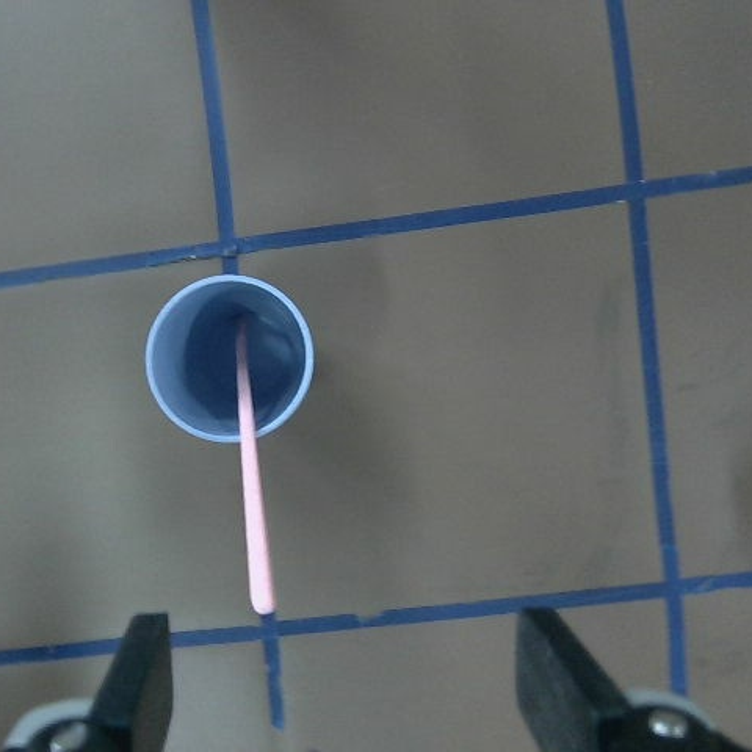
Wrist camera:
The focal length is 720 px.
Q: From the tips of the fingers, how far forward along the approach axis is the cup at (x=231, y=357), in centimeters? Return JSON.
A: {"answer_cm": 28.7}
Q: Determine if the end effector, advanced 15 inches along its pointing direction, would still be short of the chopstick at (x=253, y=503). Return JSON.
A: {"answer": false}
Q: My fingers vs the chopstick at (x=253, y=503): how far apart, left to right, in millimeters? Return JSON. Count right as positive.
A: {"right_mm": -29}
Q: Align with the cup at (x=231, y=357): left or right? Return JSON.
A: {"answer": "left"}
